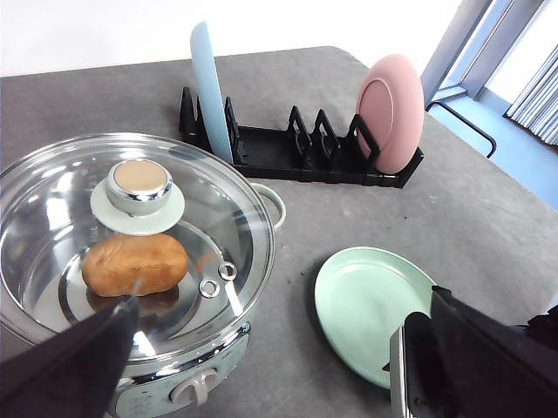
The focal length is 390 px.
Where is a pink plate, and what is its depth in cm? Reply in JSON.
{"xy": [390, 104], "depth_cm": 63.1}
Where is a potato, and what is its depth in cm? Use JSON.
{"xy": [125, 265], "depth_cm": 36.2}
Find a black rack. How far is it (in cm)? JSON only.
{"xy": [289, 154], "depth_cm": 70.5}
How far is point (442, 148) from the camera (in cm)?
90.6
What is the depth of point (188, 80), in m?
0.790
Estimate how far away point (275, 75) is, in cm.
92.0
